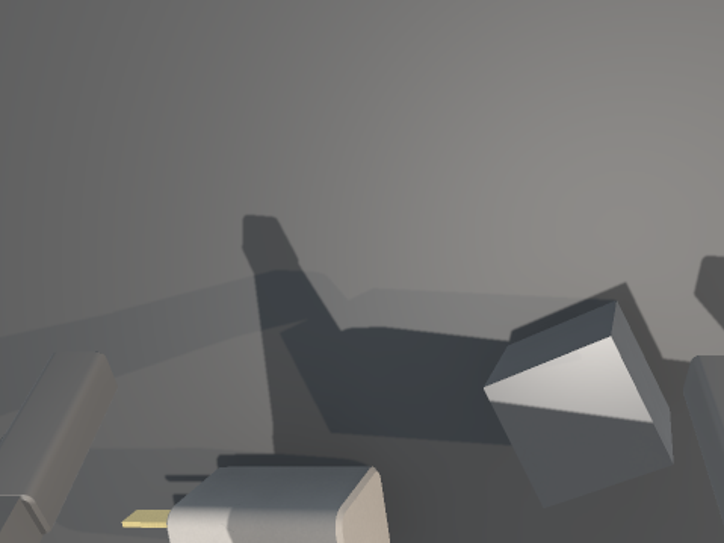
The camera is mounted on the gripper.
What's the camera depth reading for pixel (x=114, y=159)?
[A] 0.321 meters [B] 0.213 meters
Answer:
[B]
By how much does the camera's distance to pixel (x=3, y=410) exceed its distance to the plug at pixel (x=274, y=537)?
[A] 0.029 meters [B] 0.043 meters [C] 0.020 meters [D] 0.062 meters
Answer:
[D]
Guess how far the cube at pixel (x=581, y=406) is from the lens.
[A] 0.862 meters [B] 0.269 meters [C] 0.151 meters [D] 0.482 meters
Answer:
[C]
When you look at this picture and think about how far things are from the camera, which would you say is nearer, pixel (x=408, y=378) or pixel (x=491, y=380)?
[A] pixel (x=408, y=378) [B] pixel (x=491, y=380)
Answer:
[B]
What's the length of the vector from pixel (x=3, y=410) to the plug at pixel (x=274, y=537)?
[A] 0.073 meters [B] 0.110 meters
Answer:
[B]
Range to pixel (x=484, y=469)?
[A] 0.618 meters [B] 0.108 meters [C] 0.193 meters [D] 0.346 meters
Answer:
[C]
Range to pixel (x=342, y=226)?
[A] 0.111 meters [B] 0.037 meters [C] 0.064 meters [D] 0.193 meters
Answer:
[D]
